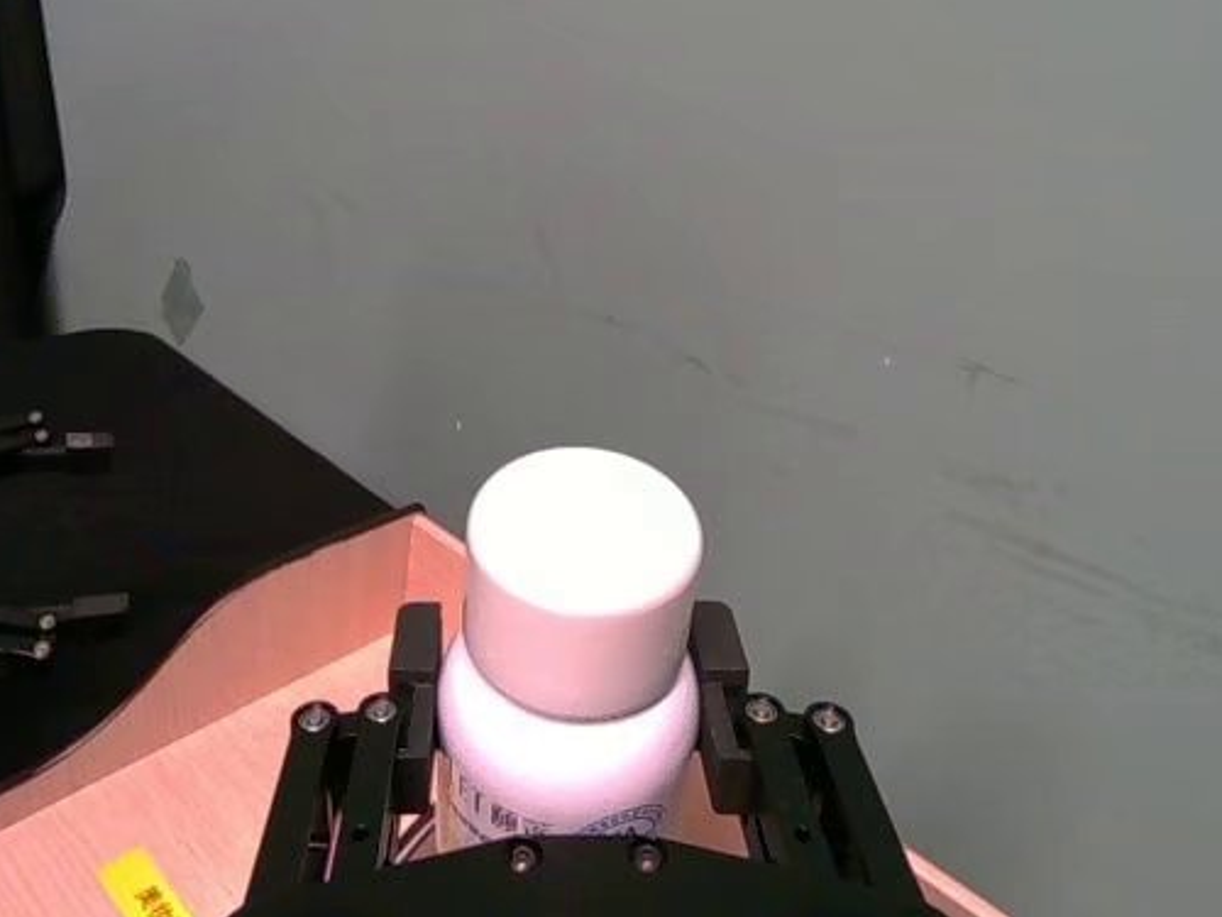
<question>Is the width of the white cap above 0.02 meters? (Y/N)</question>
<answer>Y</answer>
